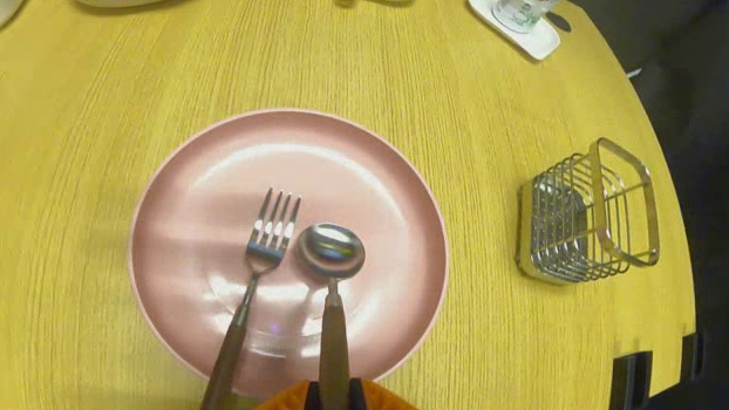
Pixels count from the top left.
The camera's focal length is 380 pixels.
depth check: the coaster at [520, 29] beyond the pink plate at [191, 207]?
yes
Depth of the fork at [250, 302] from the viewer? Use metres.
approximately 0.214 metres
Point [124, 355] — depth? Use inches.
approximately 7.1 inches
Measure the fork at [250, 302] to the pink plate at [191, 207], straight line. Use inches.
approximately 3.1 inches
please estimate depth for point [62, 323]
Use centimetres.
approximately 17.2 centimetres
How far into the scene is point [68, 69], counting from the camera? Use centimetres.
approximately 23.6 centimetres
